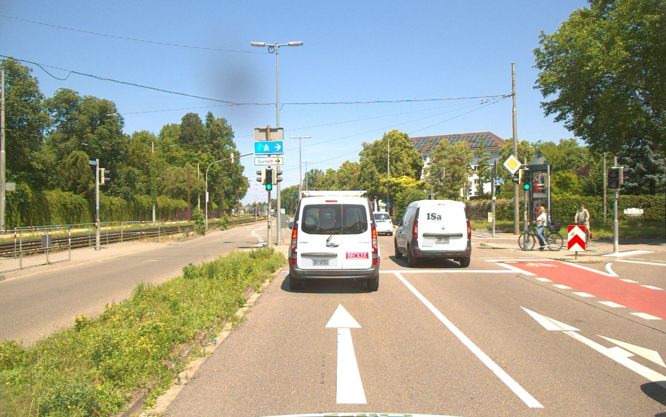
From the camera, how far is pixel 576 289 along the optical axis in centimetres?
1140

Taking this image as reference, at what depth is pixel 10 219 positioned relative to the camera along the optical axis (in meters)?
39.2

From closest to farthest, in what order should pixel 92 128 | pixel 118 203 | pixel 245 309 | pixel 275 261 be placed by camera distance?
pixel 245 309, pixel 275 261, pixel 118 203, pixel 92 128

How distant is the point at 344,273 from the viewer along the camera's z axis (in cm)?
1009

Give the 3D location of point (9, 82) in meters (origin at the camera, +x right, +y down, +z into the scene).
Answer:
(-23.54, -8.38, 40.11)

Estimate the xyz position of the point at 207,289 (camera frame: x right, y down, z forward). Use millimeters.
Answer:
(-2134, 1318, 9148)

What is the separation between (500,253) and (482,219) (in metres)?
37.5

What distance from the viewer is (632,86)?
123 feet

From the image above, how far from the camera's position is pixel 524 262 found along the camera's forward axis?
16382 mm

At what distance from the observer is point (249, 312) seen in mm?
8468

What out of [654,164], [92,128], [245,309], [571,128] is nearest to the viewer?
[245,309]

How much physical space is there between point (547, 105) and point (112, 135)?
47.3 metres

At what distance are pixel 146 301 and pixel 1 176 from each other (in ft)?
117

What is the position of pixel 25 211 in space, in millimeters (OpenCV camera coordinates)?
(-22665, 434, 40556)

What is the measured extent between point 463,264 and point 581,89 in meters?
27.9

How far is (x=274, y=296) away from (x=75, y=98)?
59849 mm

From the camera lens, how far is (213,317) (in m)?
7.21

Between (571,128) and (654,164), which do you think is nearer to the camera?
(571,128)

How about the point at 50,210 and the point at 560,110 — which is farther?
the point at 50,210

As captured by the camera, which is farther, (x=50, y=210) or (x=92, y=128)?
(x=92, y=128)

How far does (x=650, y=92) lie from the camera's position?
37.1 metres

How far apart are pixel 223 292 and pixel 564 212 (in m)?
50.2

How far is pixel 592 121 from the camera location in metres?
41.5
